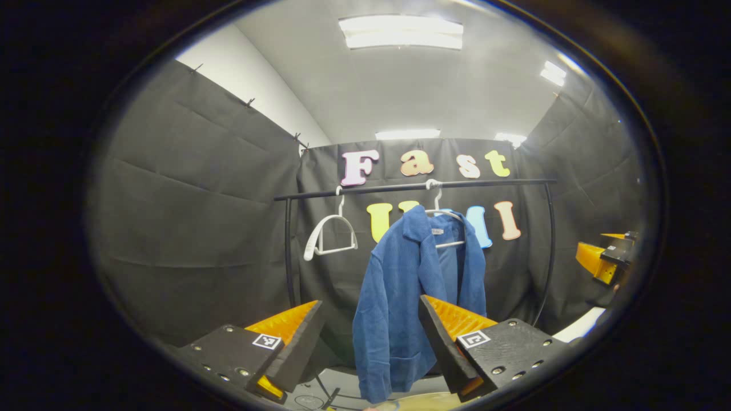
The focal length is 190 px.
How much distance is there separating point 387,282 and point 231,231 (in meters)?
0.845

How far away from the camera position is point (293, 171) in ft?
4.376

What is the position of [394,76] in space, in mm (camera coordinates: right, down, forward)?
(348, -1752, 1607)

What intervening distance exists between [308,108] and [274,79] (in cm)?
86.3

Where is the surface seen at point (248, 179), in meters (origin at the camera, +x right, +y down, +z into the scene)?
(-0.687, -0.185, 0.910)

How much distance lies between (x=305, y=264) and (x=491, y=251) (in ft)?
3.789

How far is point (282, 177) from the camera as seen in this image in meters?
1.202

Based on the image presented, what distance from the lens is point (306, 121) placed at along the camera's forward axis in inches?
80.82

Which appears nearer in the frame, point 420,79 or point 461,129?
point 420,79

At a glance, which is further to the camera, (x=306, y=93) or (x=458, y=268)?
(x=306, y=93)

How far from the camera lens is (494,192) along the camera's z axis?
3.264 ft

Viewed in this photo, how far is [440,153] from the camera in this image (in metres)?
1.222

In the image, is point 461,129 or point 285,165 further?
point 461,129

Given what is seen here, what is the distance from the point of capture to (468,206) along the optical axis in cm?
99.4

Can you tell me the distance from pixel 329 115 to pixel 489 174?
2.330 meters

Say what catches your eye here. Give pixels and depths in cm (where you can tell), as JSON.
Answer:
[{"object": "white hanger", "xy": [437, 201]}, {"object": "hamper", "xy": [422, 404]}, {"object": "blue jacket", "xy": [411, 285], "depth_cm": 34.1}, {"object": "black rail", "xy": [411, 186], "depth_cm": 48.4}]

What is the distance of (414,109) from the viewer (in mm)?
2203

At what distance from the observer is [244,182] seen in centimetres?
88.0
